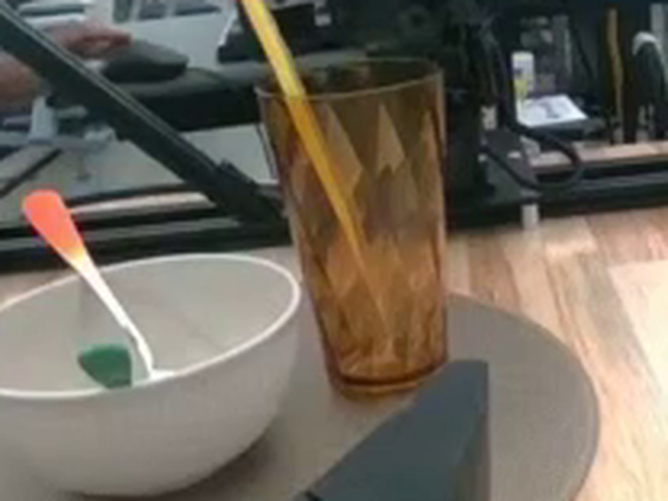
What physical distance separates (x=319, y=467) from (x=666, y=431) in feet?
0.53

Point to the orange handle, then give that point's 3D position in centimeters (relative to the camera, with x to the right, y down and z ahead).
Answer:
(62, 239), at (-13.8, -0.6, 57.3)

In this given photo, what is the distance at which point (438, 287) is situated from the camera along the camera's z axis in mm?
550

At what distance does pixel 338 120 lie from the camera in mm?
495

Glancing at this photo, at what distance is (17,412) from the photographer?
0.43 meters

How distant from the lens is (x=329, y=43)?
1.862 ft

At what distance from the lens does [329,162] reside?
50.4cm

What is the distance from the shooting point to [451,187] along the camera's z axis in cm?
77.7

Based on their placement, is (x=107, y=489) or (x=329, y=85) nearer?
(x=107, y=489)

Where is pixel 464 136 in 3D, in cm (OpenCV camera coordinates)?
(9.5, -8.2, 74.6)

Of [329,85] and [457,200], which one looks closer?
[329,85]

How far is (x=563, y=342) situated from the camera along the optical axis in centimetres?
57.7

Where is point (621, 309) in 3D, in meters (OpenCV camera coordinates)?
(0.173, 0.036, 0.610)

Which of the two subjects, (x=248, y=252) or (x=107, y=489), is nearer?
(x=107, y=489)

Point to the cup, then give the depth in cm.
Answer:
(367, 223), 51.4 cm

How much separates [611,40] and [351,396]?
102.2cm

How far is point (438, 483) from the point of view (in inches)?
3.01

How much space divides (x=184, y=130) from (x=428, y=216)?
0.77m

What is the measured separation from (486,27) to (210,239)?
329mm
